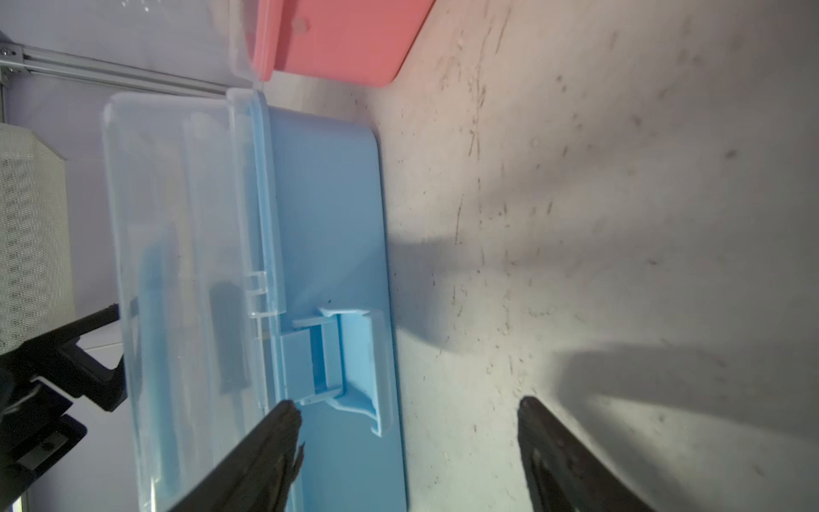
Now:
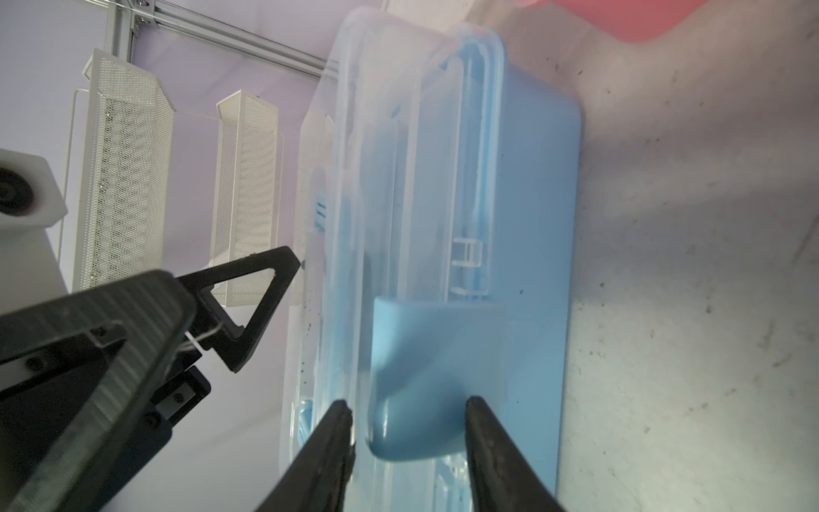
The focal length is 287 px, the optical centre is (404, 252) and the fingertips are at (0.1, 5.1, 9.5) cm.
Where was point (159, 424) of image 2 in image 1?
[20, 474]
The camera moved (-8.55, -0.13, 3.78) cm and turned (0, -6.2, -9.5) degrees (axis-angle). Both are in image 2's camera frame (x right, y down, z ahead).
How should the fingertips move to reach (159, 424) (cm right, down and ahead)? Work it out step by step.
Same point in image 1: (20, 474)
Lens distortion: small
Without the rotation = (20, 474) rotated by (0, 6.2, 9.5) degrees = (70, 390)
Parallax in x = 70 − 159 = -89 px
Pixels from centre = 70 − 404 = -334 px
Depth = (focal length × move right − pixels from centre × move ahead) ÷ parallax = (287 × (-8.55) − (-334) × 3.78) ÷ (-89) = (-2453.85 − (-1262.52)) ÷ (-89) = -1191.33 ÷ (-89) = 13.4 cm
Right of the camera ≈ -11.5 cm
Down from the camera ≈ 7.5 cm
From the fingertips = (right, down, depth) − fingertips = (-11.5, 7.5, 13.4) − (0.1, 5.1, 9.5) = (-11.6, 2.4, 3.9) cm
If I closed now, would that point be between the fingertips? no
